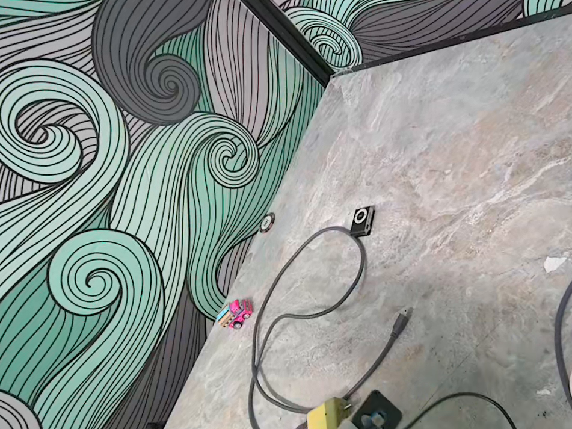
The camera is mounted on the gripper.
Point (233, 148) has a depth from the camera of 81 centimeters.
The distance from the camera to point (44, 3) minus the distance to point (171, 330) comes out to -10 centimeters.
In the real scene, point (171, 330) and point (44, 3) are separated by 49 centimeters, point to point.
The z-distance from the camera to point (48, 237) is 68 centimeters.
